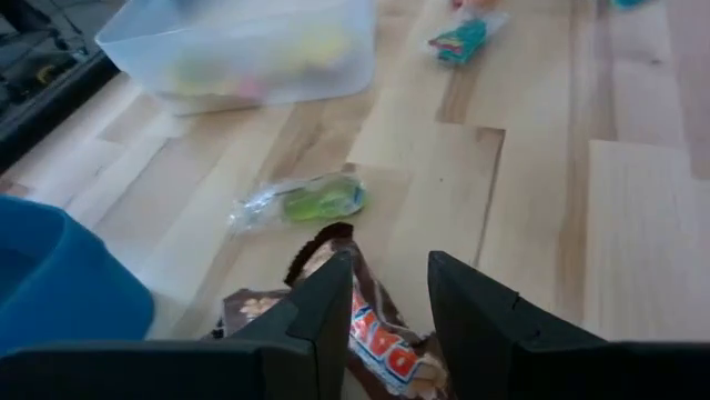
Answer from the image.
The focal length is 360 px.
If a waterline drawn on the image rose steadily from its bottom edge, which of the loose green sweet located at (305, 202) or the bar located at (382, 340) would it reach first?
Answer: the bar
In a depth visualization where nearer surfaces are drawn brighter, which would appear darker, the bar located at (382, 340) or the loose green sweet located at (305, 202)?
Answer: the loose green sweet
